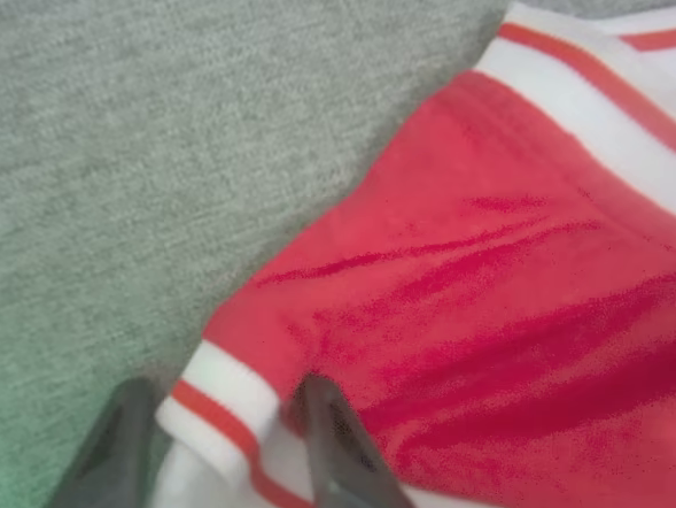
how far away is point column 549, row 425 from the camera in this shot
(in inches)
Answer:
The camera sees point column 549, row 425 at a depth of 4.5 in.
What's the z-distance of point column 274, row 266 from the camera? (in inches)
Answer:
Point column 274, row 266 has a depth from the camera of 3.9 in.
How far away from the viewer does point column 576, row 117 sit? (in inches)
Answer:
Point column 576, row 117 lies at roughly 4.6 in from the camera.
